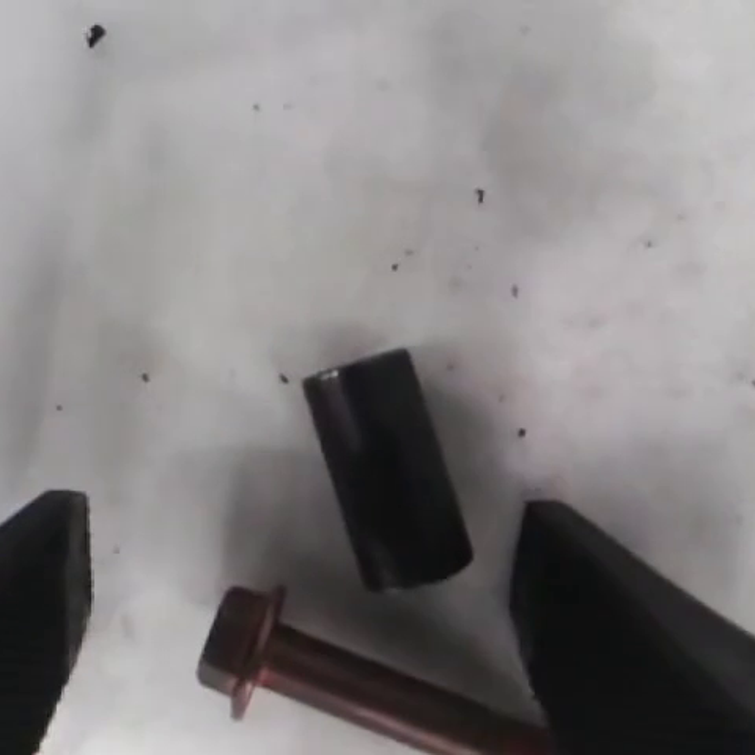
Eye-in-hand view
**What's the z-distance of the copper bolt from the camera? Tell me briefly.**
The depth is 122 millimetres.

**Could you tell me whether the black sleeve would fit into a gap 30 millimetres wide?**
yes

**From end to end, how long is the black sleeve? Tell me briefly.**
It's about 35 millimetres long.

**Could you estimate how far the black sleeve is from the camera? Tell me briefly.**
The black sleeve sits about 118 millimetres away.

